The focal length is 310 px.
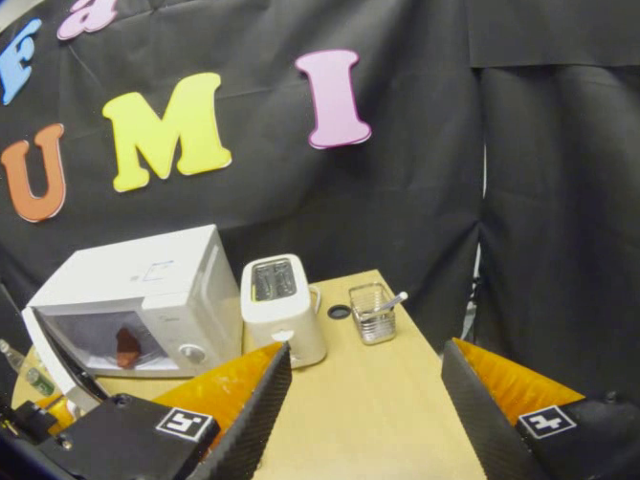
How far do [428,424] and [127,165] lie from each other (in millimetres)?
977

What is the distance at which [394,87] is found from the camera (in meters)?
0.77

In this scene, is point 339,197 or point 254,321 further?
point 339,197

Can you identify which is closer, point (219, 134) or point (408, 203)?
point (219, 134)

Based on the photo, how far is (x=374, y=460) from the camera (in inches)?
13.55

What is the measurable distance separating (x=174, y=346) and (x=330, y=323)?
0.36m

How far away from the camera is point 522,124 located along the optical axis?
0.66 meters

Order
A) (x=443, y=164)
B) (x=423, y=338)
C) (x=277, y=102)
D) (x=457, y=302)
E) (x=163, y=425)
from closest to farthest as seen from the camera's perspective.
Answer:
(x=163, y=425)
(x=423, y=338)
(x=277, y=102)
(x=443, y=164)
(x=457, y=302)

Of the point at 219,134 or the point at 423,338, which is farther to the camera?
the point at 219,134

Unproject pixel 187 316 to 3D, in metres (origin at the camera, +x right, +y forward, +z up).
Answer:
(-0.204, 0.424, -0.130)

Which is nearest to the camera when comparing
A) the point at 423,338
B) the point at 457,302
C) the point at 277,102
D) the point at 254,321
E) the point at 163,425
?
the point at 163,425

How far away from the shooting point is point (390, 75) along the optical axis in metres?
0.74

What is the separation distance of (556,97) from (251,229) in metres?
0.92

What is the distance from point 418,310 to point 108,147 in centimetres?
124.7

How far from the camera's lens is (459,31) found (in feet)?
2.25

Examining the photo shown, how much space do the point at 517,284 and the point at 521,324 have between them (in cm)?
17.4

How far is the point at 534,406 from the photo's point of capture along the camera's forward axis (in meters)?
0.07

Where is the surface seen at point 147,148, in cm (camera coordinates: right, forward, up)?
(-49.0, 73.1, 28.1)

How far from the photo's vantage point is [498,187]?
2.778 feet

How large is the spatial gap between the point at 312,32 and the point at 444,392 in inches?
40.09

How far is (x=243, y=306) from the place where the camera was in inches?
21.12

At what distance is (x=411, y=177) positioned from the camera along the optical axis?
2.920 feet

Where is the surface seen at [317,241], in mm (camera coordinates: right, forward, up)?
(-9, 919, -5)
